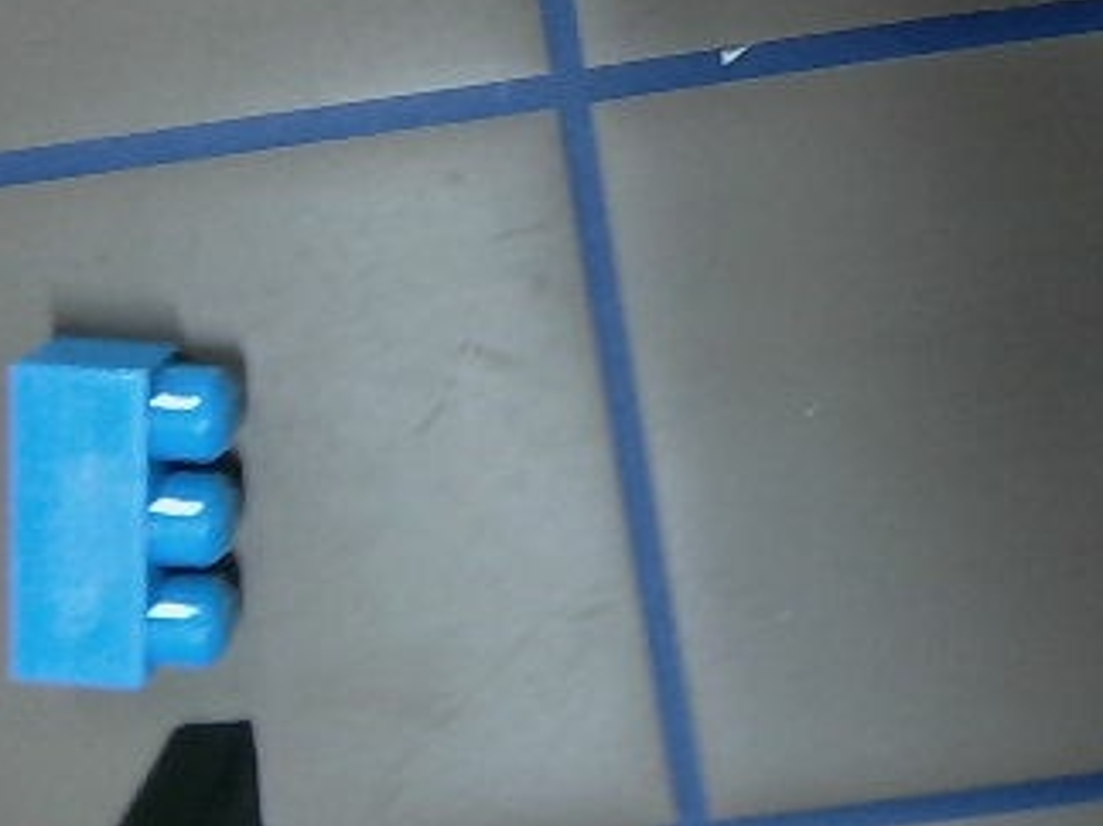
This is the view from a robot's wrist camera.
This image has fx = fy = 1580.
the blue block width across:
0.061 m
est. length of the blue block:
0.098 m
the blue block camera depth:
0.440 m
